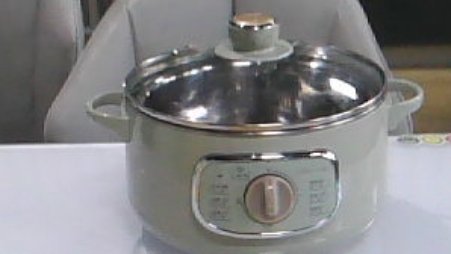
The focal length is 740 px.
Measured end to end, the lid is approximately 237 mm.
